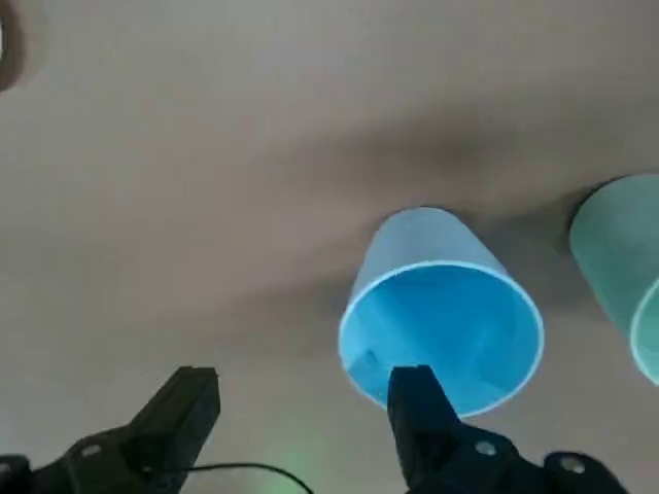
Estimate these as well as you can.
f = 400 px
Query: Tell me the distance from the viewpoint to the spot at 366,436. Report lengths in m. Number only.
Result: 0.293
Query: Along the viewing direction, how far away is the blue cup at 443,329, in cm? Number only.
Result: 20.1
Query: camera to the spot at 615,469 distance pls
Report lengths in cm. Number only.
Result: 28.1
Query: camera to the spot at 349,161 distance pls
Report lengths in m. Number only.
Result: 0.204
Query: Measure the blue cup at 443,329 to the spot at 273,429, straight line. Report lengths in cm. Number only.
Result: 17.1
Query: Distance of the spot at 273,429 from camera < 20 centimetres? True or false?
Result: false
